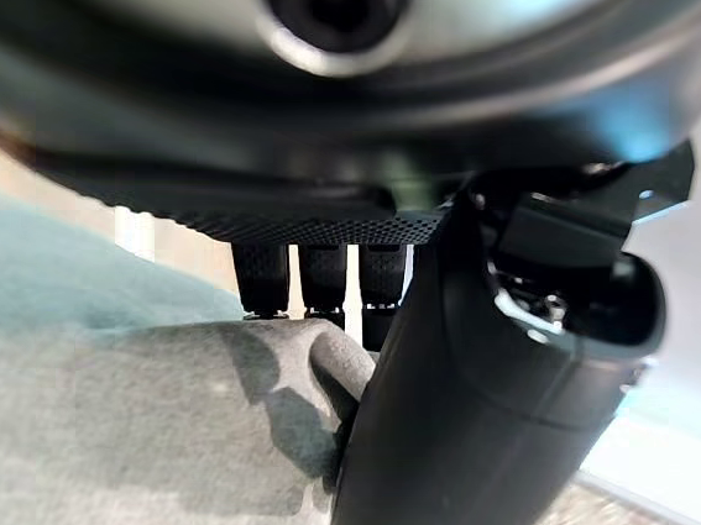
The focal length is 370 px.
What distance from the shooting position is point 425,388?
7.0cm

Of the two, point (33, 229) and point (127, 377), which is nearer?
point (127, 377)

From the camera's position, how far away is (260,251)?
0.113 meters

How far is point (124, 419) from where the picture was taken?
0.096 metres

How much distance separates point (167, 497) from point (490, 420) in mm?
83

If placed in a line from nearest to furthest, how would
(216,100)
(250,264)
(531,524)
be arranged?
(216,100)
(531,524)
(250,264)

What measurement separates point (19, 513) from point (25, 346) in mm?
40

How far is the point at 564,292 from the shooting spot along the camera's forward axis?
6.2 centimetres

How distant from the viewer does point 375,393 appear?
0.272 ft

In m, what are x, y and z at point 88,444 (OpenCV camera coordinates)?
(-0.064, 0.044, 0.092)

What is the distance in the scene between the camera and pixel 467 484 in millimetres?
70

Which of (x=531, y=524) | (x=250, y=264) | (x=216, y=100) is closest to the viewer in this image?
(x=216, y=100)

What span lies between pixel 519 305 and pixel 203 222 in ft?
0.206

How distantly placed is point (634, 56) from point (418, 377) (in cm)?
5.8

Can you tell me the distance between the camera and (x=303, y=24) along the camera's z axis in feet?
0.154

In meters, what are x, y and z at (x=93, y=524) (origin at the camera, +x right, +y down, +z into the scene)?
(-0.060, 0.061, 0.087)

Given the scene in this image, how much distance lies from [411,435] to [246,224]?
2.24 inches

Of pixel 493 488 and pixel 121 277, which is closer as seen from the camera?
pixel 493 488

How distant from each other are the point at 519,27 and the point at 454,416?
6.1 centimetres

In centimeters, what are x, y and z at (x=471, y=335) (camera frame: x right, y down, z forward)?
(2.0, 1.2, 6.1)

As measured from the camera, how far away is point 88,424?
0.094 meters

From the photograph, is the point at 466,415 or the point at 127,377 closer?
the point at 466,415

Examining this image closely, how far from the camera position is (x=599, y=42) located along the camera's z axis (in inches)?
1.77
